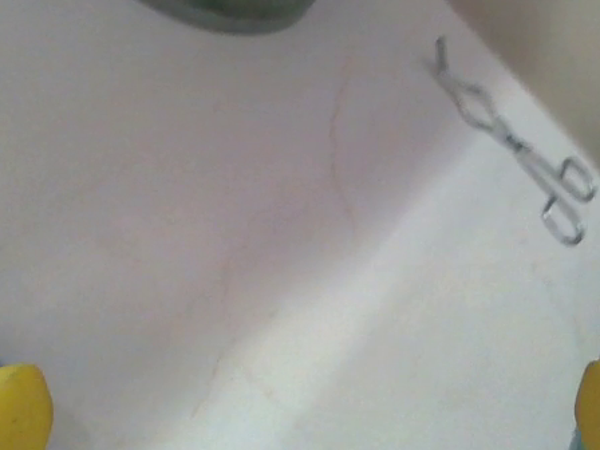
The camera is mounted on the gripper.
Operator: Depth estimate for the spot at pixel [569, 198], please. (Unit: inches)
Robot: approximately 20.2 inches
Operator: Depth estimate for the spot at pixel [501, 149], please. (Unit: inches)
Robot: approximately 19.4 inches
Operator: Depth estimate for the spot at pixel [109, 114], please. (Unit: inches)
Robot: approximately 12.7 inches
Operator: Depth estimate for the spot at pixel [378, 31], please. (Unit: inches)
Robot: approximately 18.8 inches
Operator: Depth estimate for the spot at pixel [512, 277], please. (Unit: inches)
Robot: approximately 16.9 inches
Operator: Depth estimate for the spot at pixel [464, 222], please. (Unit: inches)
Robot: approximately 16.9 inches
